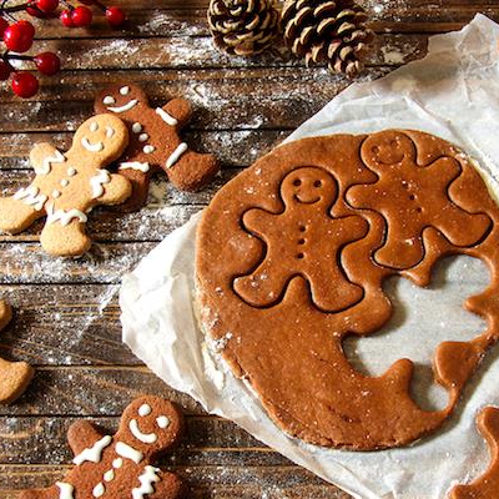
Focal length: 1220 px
| range the brown cookie dough at x=336, y=272 to pixel x=241, y=333 | 7.8 centimeters |
| range the cut-out hole in dough at x=423, y=324 to pixel x=419, y=86 | 19.6 centimeters |
| range pixel x=49, y=192 to pixel x=102, y=413 | 17.2 centimeters |
| distance from camera to the cut-out hole in dough at x=423, y=324 | 82.0 centimeters |
| the brown cookie dough at x=336, y=272 depth (from camera) | 83.1 centimeters |
| estimated depth of pixel x=241, y=333 | 81.4 centimeters |
